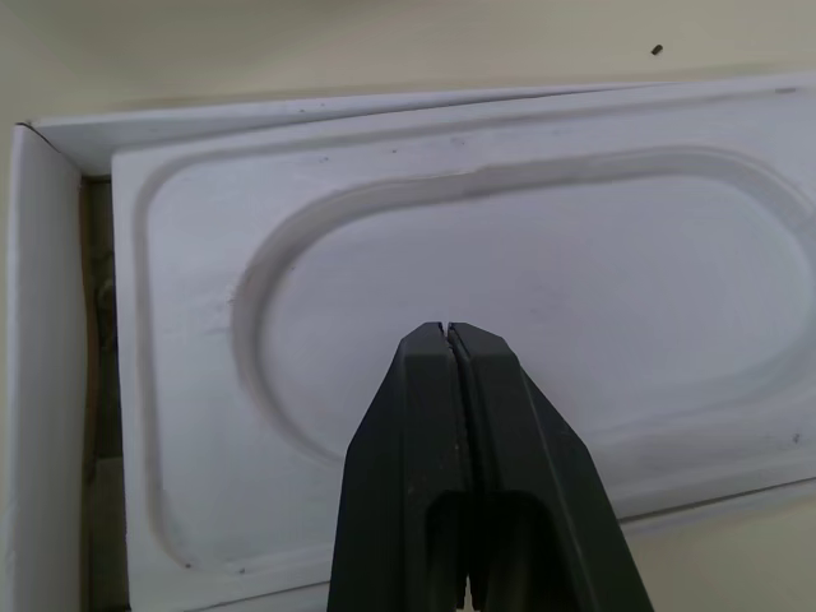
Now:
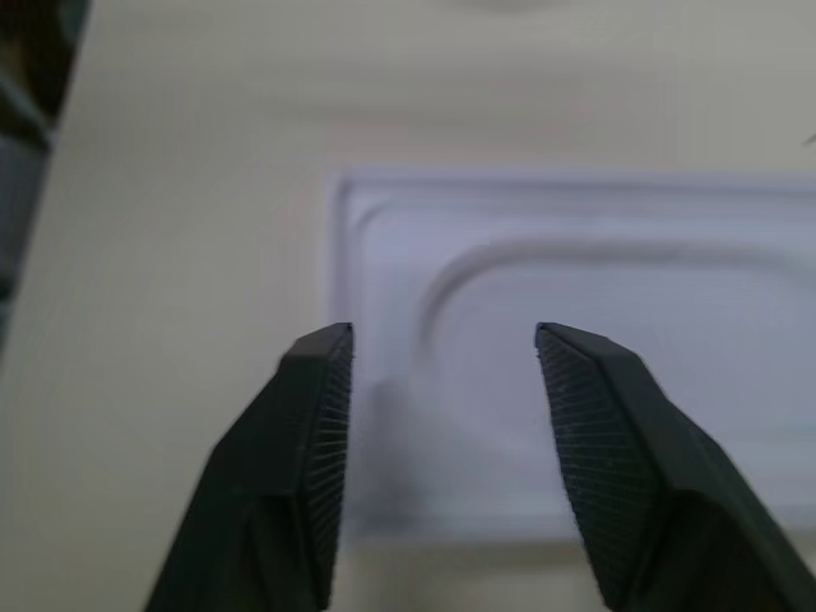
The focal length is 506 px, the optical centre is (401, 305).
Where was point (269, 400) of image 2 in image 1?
on the gripper
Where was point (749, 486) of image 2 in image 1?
on the gripper
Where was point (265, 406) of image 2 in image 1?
on the gripper
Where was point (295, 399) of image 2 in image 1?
on the gripper
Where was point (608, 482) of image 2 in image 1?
on the gripper
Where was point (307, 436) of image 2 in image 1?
on the gripper
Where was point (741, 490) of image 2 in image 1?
on the gripper
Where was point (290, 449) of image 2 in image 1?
on the gripper
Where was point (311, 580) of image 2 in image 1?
on the gripper
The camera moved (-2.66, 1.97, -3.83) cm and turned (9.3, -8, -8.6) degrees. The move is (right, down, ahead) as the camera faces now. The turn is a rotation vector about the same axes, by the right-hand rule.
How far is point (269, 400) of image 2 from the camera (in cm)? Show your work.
Same point in image 1: it moves with the camera, so can't triangulate
Depth by eye ≈ 6.9 cm
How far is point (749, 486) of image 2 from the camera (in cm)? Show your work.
Same point in image 1: it moves with the camera, so can't triangulate
Depth by eye ≈ 6.0 cm
